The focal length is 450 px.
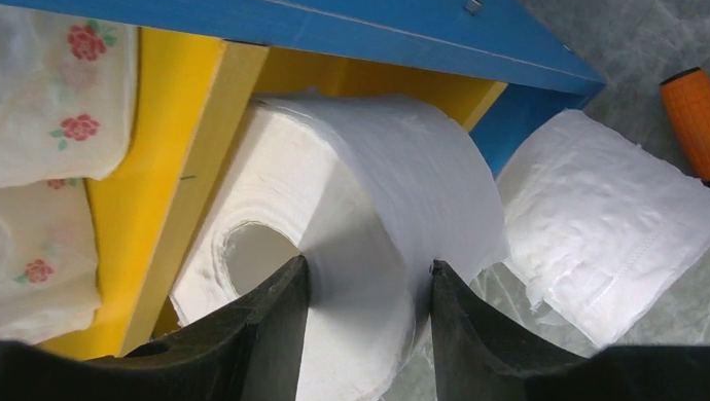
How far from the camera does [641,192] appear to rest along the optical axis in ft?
0.692

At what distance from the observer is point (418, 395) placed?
0.448 meters

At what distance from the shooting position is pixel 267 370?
0.097 meters

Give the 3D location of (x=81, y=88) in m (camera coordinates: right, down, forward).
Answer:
(-0.077, -0.031, 0.132)

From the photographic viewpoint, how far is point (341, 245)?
13.6cm

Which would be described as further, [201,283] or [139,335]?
[139,335]

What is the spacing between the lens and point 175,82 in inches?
4.92

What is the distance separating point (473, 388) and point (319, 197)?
0.259ft

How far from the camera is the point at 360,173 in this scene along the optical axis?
5.04 inches

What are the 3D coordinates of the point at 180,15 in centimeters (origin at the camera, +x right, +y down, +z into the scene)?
(-3.6, -3.8, 9.5)

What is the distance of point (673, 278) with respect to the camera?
19.4cm

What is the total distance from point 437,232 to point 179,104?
0.086m

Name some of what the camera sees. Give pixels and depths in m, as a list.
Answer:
- blue-framed shelf (354, 19): 0.124 m
- plain white paper towel roll (375, 204): 0.127 m

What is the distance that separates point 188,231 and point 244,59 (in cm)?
6.9

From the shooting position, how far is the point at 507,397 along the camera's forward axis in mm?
49

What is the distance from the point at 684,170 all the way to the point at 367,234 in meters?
0.245

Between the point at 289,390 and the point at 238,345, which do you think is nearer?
the point at 238,345

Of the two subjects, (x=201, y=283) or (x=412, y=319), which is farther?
(x=201, y=283)
